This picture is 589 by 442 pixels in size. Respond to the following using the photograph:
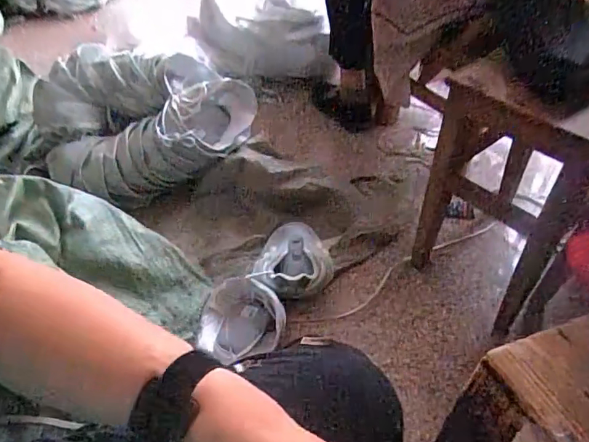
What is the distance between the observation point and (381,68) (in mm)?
1256

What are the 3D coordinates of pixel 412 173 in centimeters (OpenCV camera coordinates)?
(29.6, -12.0, 125.1)

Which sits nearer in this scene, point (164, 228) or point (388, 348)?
point (388, 348)

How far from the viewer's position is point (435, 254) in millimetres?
1040

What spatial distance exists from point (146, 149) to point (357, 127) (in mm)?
605

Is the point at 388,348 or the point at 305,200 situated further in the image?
the point at 305,200

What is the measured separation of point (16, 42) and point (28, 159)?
3.026ft

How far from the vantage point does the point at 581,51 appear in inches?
44.81

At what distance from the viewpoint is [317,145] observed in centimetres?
138.5

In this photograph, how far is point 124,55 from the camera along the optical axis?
3.565 feet

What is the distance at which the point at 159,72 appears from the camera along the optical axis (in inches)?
41.96

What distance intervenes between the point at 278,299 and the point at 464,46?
2.167 feet

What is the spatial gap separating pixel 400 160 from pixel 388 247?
32.6cm

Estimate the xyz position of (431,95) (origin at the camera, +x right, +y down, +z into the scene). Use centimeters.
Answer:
(34.3, -31.5, 124.4)

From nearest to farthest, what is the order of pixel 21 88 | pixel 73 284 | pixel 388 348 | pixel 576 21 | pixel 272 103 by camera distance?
1. pixel 73 284
2. pixel 388 348
3. pixel 576 21
4. pixel 21 88
5. pixel 272 103

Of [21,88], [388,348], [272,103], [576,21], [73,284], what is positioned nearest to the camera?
[73,284]

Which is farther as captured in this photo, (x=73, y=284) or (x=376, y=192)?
(x=376, y=192)

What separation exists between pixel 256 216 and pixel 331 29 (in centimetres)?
60.7

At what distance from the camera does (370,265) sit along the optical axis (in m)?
1.024

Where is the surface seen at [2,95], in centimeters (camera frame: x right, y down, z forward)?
(-71.7, -30.8, 118.8)

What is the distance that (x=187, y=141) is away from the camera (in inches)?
42.05

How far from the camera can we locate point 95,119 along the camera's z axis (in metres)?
1.101

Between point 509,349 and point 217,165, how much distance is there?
0.830 m
